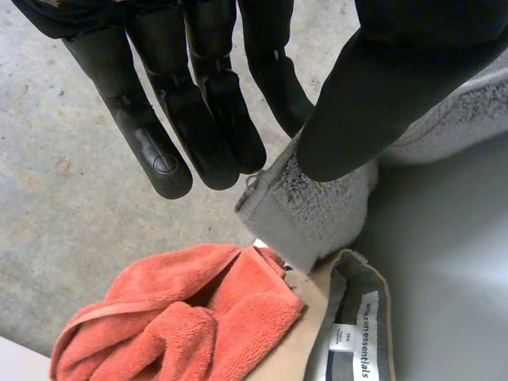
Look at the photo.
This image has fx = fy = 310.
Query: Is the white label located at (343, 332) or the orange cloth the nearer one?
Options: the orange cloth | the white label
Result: the white label
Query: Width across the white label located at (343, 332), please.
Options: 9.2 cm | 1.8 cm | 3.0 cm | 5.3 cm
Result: 1.8 cm
